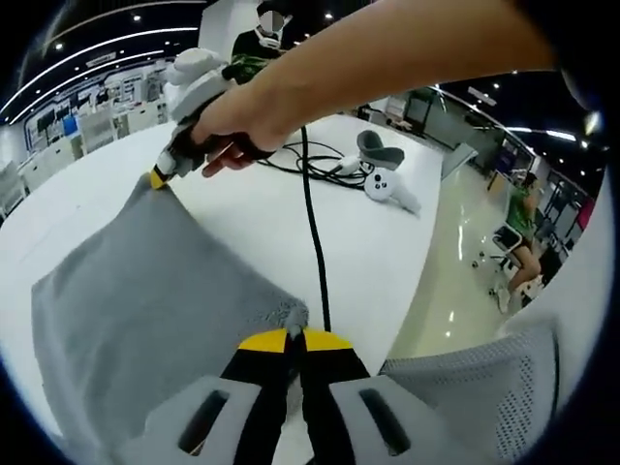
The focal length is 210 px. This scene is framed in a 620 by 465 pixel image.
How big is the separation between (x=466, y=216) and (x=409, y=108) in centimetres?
447.8

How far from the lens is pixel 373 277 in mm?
264

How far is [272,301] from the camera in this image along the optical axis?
5.35 inches

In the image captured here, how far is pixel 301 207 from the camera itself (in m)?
0.355

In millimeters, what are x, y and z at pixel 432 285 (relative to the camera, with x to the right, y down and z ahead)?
(1011, 392, 1368)

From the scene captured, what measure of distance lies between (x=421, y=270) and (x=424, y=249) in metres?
0.060

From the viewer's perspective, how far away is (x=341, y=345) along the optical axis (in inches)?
3.45

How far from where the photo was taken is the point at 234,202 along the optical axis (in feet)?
1.097

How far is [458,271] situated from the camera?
4.935 ft

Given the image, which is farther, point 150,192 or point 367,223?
point 367,223

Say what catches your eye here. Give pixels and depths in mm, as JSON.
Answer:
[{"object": "towel", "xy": [145, 300], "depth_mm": 133}]

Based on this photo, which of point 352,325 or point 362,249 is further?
point 362,249

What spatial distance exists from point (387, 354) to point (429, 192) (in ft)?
1.733

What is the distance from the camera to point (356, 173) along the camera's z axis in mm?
481

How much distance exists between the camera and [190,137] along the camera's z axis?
0.171 metres

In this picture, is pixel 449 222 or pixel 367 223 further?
pixel 449 222

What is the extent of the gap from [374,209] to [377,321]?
0.787ft

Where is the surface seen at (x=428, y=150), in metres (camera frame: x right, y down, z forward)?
(0.860, -0.592, 1.150)
